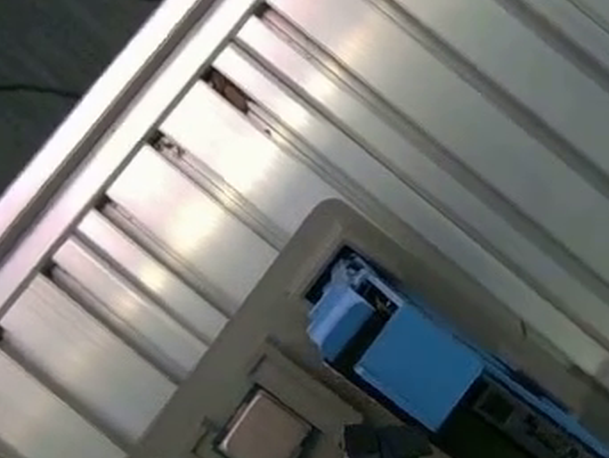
For the disk seen at <417, 366> and pixel <527, 130>, whose distance to the camera is larger?
A. pixel <527, 130>
B. the disk seen at <417, 366>
Answer: A
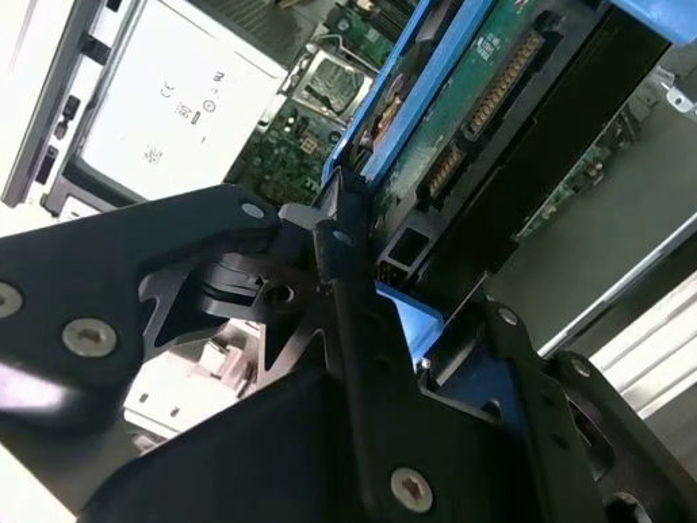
For the disk seen at <479, 77> and pixel <276, 98>, whose distance to the camera is larger?
A. pixel <276, 98>
B. the disk seen at <479, 77>
Answer: A
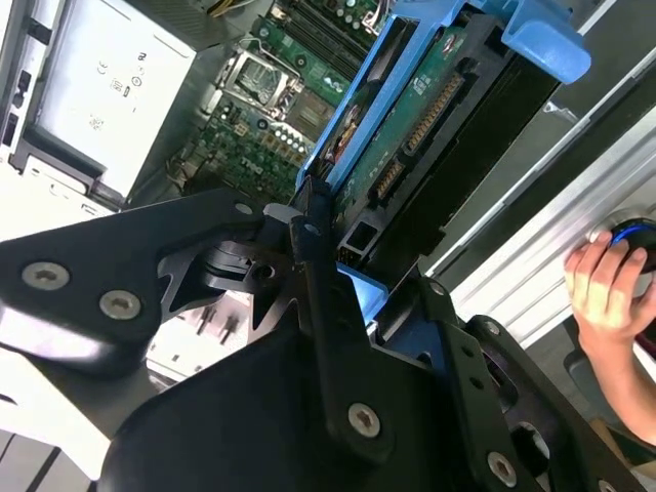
For the disk seen at <431, 112> and pixel <558, 264>, whose distance to the camera is larger?
A. pixel <558, 264>
B. the disk seen at <431, 112>
Answer: A
